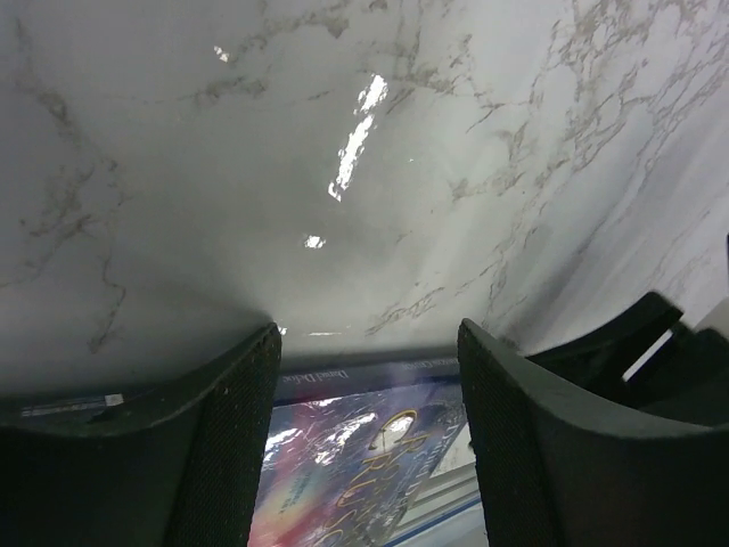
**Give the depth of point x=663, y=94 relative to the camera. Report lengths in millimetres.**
roughly 207 millimetres

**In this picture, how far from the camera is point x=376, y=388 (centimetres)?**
roughly 18 centimetres

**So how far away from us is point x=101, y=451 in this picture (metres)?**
roughly 0.05 metres

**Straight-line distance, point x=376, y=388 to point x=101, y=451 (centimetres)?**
roughly 13 centimetres

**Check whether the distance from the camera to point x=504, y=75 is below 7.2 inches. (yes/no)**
yes

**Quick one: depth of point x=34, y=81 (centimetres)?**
roughly 8 centimetres

